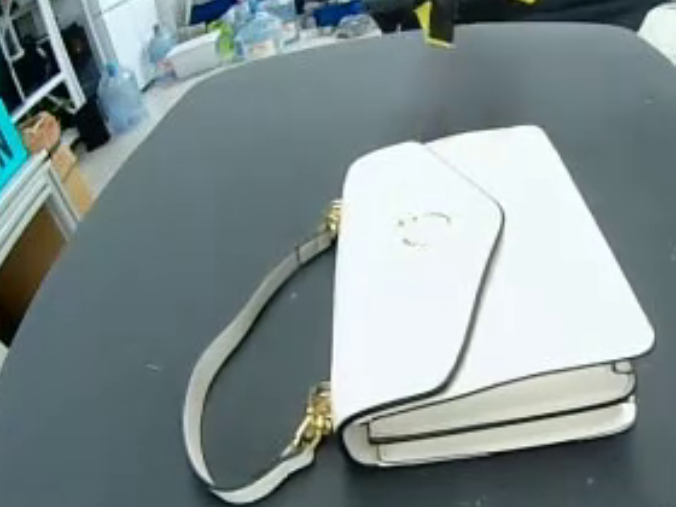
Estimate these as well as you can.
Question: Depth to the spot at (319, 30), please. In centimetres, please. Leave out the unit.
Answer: 404.4

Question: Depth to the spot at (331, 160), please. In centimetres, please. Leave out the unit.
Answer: 46.6

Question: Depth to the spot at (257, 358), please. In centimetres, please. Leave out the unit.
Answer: 30.1

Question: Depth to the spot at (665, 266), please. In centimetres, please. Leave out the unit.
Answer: 27.3

